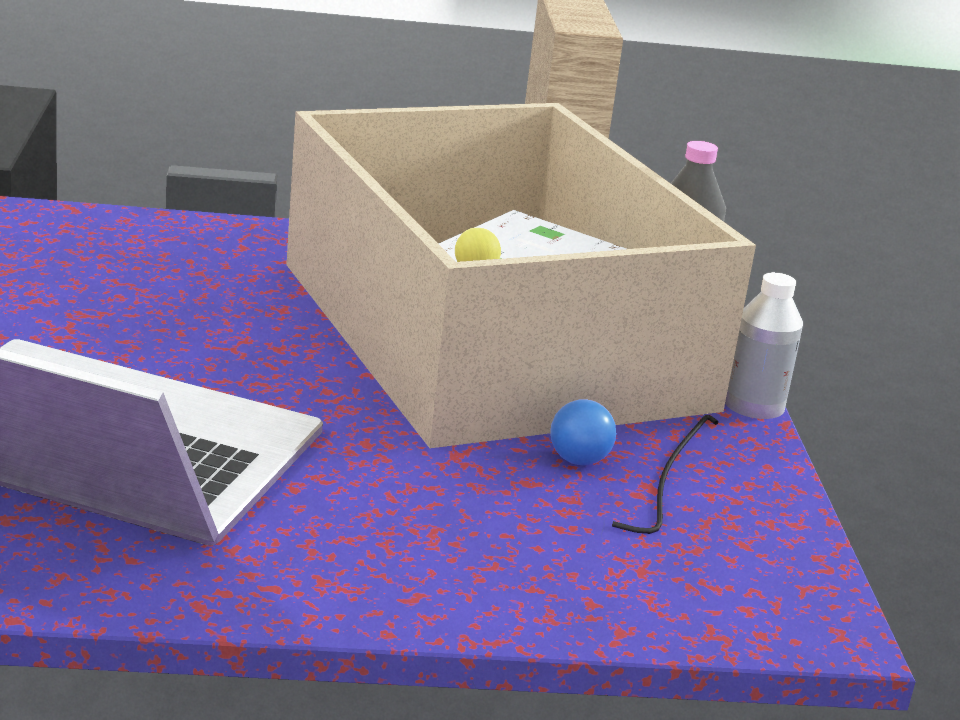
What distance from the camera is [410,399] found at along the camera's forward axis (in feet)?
4.771

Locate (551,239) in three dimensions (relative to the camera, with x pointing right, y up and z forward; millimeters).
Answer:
(70, 118, 1613)

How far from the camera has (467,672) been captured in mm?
1169

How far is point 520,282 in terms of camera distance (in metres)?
1.384

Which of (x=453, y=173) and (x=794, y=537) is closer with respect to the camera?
(x=794, y=537)

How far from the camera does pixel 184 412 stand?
1.409 metres

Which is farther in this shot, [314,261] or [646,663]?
[314,261]

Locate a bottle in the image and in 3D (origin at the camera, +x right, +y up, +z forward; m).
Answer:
(766,350), at (0.263, 0.009, 1.510)

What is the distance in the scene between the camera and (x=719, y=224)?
4.948 ft

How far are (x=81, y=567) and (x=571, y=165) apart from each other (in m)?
0.759

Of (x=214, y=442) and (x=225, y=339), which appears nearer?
(x=214, y=442)

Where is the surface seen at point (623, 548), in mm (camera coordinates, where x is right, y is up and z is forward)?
(115, -151, 1312)

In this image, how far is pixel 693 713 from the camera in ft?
8.312

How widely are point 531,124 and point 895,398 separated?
6.724 ft

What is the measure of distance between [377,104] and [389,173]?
3.406m

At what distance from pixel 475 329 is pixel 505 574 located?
0.230 meters

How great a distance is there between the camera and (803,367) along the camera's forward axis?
3699mm

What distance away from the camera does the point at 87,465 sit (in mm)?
1211

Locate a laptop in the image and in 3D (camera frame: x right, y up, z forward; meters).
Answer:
(139,442), at (-0.238, -0.058, 1.151)
